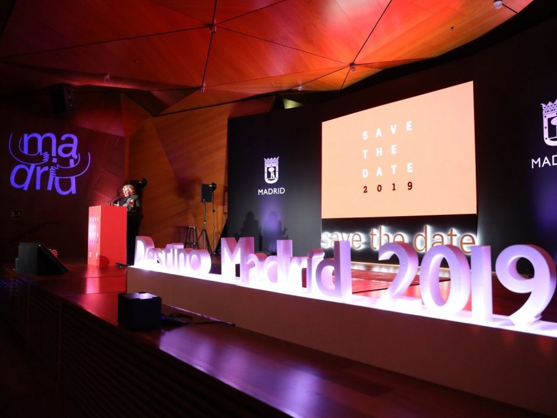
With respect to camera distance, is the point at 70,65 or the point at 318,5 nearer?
the point at 318,5

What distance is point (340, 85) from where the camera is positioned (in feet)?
27.8

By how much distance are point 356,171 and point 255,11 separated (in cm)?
319

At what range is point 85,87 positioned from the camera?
26.9 feet

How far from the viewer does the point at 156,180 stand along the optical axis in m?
9.71

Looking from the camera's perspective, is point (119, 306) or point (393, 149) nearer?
point (119, 306)

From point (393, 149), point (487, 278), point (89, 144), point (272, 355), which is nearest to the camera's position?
point (487, 278)

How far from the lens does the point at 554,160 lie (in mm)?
4709

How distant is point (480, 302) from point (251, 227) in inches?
306

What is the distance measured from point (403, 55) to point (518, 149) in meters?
2.74

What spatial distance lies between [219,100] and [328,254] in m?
4.70

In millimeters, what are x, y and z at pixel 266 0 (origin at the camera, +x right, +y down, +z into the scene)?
(-160, -2865, 5218)

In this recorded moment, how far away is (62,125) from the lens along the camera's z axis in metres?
8.28

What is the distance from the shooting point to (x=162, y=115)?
9.79 meters

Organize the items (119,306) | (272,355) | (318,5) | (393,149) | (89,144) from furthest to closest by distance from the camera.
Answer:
1. (89,144)
2. (393,149)
3. (318,5)
4. (119,306)
5. (272,355)

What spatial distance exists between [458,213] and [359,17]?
328cm

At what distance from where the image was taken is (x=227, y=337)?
6.75 feet

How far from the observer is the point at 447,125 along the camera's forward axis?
587 cm

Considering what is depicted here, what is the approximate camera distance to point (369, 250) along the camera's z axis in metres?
6.95

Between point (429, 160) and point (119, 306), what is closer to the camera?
point (119, 306)

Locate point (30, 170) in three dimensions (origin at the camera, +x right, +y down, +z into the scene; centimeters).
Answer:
(-522, -81, 792)

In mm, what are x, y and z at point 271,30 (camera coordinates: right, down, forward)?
(-107, -2821, 6004)

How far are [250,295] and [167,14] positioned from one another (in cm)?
500
